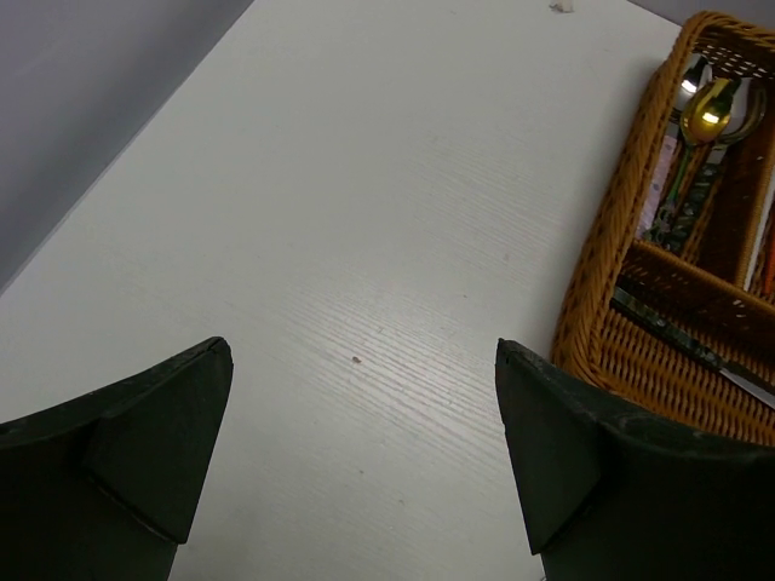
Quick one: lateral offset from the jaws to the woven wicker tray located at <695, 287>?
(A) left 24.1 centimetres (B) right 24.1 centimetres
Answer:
(B) right 24.1 centimetres
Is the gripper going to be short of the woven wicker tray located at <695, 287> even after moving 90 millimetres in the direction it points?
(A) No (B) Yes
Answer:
(B) Yes
